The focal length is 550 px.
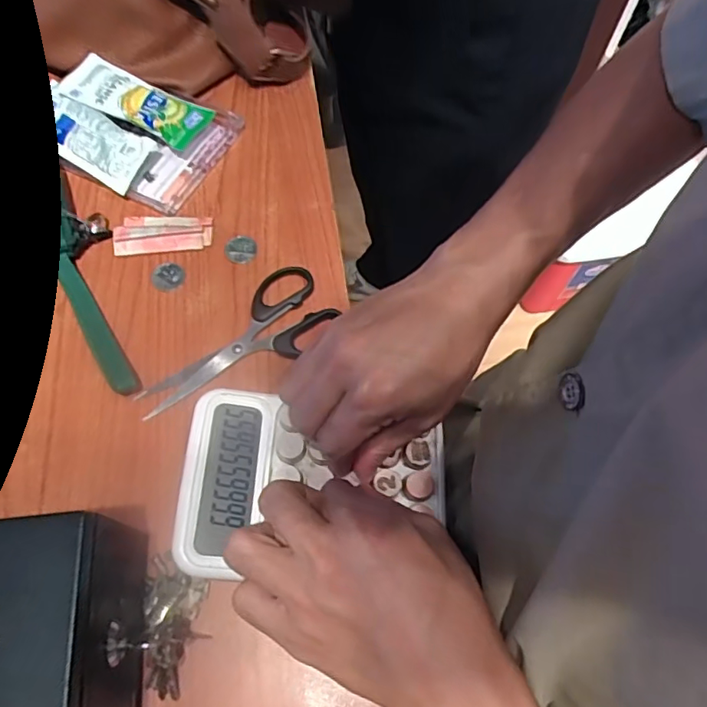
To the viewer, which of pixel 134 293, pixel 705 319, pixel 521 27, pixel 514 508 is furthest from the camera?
pixel 521 27

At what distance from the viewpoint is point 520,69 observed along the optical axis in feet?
1.868

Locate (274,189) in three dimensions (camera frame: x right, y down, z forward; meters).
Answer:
(-0.064, -0.133, 0.445)

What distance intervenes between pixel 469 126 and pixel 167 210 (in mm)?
356

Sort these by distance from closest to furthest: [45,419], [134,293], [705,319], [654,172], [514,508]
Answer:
[705,319]
[514,508]
[654,172]
[45,419]
[134,293]

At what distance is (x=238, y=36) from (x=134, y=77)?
0.303 ft

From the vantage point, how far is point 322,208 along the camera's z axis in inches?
17.09

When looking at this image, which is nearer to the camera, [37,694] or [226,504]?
[37,694]

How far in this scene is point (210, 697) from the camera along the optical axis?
0.973 feet

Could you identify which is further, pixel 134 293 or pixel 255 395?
pixel 134 293

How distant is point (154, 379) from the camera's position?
0.372m

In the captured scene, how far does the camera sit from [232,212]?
43.5cm

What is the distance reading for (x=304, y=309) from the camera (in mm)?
397

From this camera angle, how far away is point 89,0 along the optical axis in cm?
43.1

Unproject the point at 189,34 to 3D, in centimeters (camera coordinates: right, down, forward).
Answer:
(-14.1, -27.3, 47.0)

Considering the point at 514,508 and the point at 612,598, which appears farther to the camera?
the point at 514,508

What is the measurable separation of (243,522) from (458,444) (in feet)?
0.520

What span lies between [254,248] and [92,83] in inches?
7.86

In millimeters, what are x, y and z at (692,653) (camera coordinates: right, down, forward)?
(112, 99, 181)

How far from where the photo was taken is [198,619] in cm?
31.1

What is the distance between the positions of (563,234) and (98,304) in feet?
1.027

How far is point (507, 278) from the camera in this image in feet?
0.952

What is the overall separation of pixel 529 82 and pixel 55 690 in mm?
647
